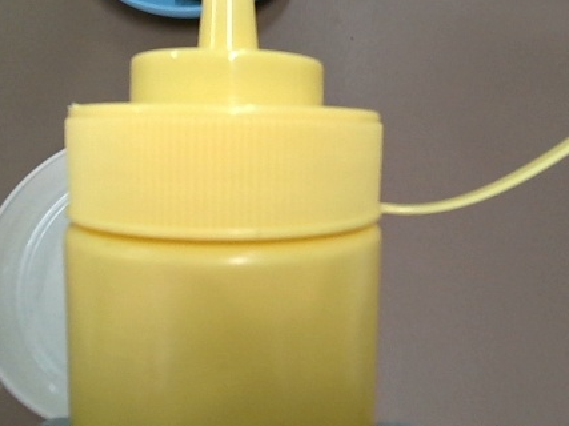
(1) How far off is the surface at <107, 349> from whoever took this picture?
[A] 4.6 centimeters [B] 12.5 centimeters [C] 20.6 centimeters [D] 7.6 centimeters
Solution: [D]
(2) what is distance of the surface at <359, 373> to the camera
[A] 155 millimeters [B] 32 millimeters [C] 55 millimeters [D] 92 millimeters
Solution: [D]
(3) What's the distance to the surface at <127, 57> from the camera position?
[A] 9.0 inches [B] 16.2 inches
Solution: [B]
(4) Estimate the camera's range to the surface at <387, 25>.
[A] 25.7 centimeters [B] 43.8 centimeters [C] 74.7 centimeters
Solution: [B]
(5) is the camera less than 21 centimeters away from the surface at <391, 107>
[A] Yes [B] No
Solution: [B]
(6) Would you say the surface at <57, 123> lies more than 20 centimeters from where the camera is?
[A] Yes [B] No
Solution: [A]
